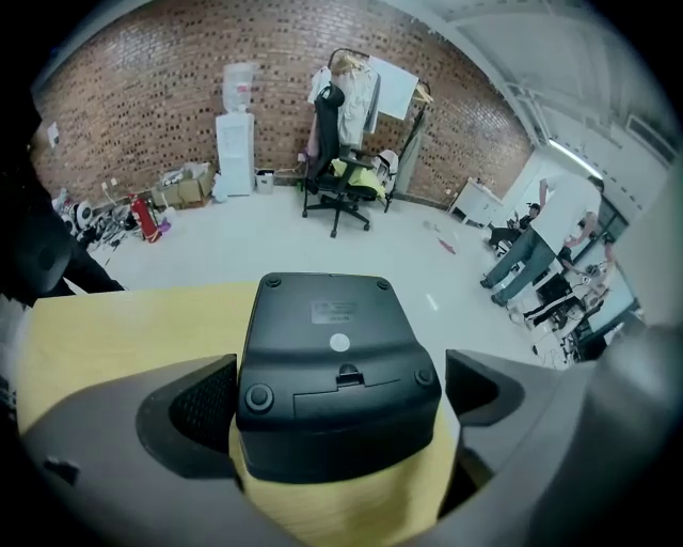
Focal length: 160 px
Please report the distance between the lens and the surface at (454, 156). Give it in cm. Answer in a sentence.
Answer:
In this image, the depth of the surface at (454, 156) is roughly 188.1 centimetres.
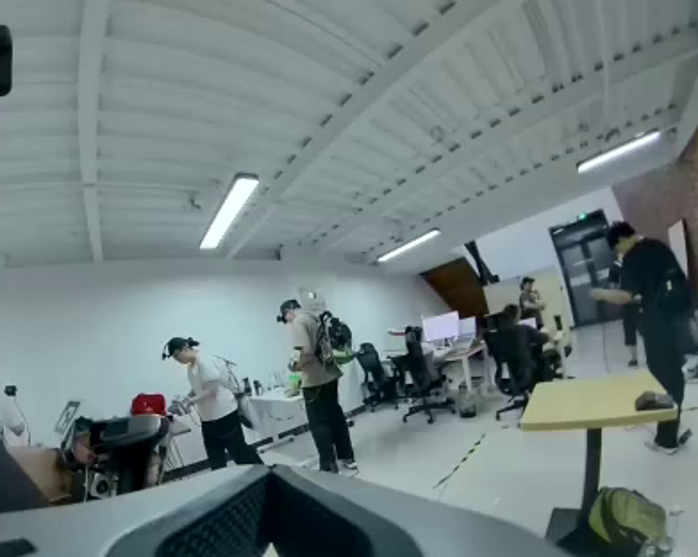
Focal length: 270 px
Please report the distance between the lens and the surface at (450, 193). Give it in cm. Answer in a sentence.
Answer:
In this image, the depth of the surface at (450, 193) is roughly 420.0 centimetres.
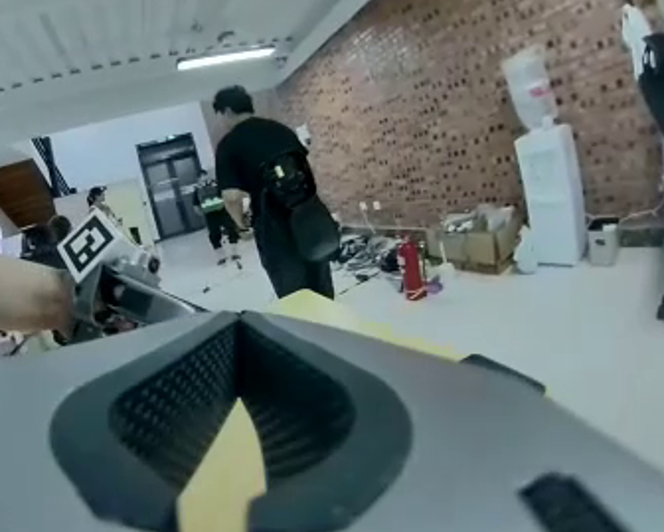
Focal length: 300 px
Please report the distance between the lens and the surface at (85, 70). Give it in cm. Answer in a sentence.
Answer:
In this image, the depth of the surface at (85, 70) is roughly 214.3 centimetres.
